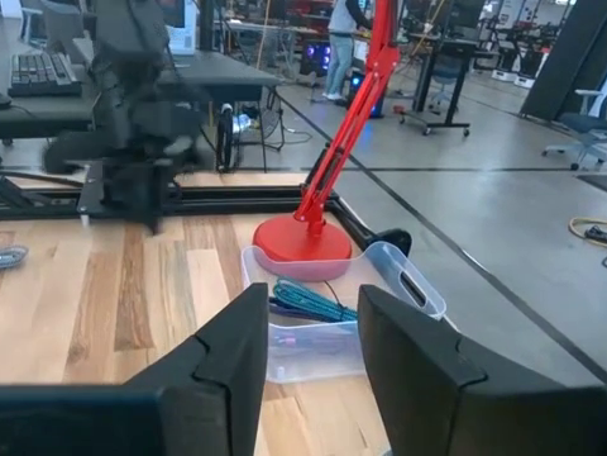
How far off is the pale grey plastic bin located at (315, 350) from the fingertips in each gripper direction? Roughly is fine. 3 cm right, then 18 cm down, then 22 cm forward
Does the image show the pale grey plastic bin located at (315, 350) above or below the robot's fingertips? below
